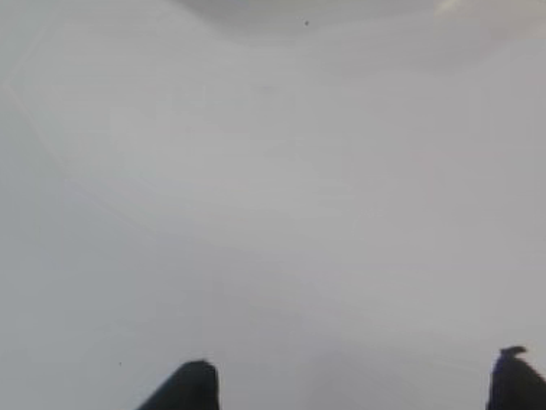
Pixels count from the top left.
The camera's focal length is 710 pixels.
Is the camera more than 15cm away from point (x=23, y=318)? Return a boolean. true
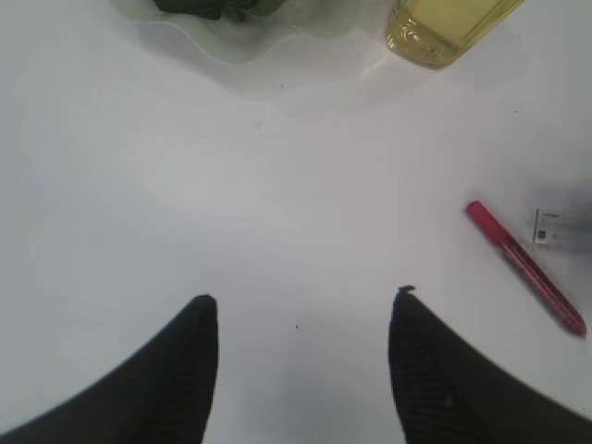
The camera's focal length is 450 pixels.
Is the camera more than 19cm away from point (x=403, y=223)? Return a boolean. true
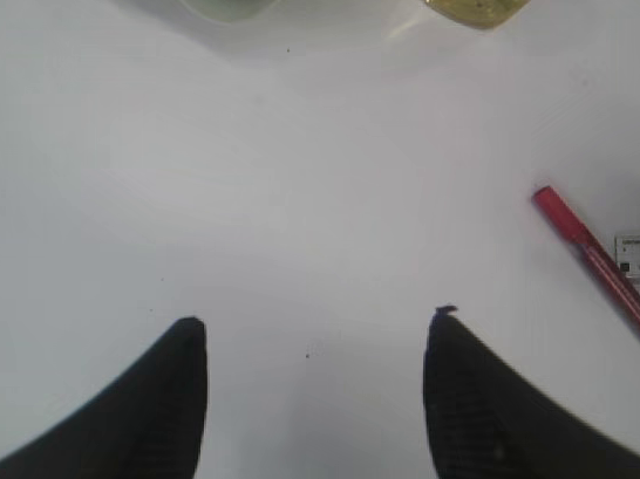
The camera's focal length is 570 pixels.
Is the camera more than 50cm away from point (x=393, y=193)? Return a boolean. false
